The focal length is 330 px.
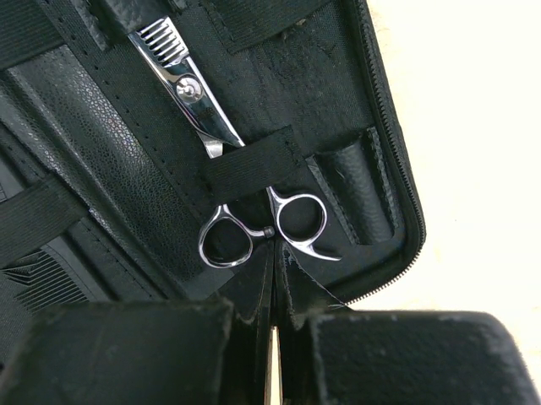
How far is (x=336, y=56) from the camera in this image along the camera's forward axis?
11.7 centimetres

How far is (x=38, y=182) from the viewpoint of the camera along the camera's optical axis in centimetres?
11.3

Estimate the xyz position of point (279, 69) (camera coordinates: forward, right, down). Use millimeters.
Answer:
(116, 1, -48)

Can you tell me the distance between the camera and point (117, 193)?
4.77 inches

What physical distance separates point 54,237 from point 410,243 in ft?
0.484

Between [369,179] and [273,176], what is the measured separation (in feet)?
0.130

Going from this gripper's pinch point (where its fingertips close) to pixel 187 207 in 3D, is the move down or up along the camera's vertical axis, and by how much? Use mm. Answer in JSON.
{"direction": "up", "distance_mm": 18}

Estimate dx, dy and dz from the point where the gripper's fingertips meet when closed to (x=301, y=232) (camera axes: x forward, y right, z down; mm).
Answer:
(-6, 12, -7)

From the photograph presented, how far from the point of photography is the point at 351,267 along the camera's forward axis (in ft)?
0.521

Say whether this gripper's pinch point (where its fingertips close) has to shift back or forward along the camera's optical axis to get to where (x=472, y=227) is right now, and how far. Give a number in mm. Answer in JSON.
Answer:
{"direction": "forward", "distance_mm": 30}

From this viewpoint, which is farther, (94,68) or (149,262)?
(149,262)

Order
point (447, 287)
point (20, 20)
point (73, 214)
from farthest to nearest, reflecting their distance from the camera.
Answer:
point (447, 287) → point (73, 214) → point (20, 20)

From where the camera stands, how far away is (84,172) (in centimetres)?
11.5

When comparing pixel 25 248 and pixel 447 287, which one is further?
pixel 447 287

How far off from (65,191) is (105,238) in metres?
0.022

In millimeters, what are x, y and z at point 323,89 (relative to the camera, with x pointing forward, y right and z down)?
(121, 17, -43)

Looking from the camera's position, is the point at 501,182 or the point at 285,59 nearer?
the point at 285,59

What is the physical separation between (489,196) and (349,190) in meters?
0.090

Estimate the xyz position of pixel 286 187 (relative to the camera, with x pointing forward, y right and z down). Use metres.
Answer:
(0.133, 0.004, -0.008)

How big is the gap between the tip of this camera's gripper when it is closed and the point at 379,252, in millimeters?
51

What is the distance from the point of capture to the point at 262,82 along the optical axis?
0.381 ft

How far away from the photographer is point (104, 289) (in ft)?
0.431

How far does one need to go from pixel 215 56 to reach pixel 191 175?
4.3 cm

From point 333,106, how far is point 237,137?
3.7 cm

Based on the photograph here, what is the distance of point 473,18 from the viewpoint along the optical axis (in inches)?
5.15

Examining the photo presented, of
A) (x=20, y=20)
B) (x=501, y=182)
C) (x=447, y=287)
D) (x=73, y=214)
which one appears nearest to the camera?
(x=20, y=20)

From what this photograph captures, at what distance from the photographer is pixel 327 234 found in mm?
147
